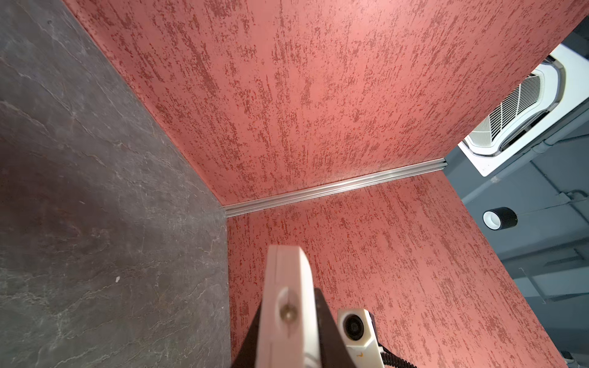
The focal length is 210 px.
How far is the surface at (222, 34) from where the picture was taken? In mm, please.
~340 millimetres
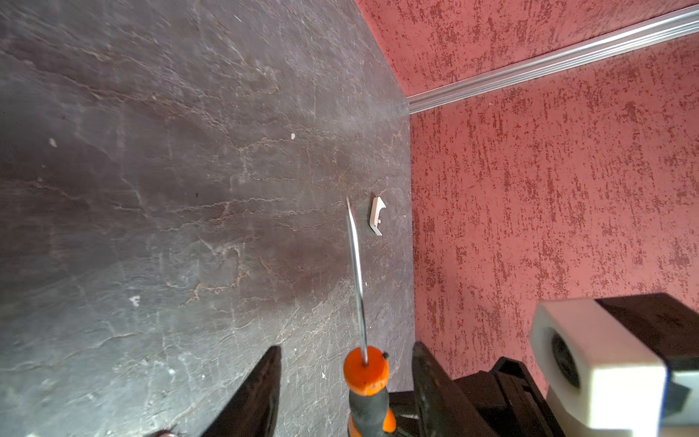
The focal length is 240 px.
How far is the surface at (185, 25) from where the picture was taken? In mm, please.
~168 millimetres
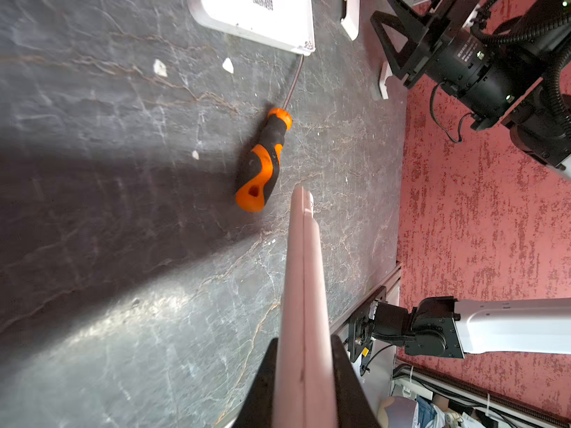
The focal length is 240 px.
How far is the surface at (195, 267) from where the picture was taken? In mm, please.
~154 millimetres
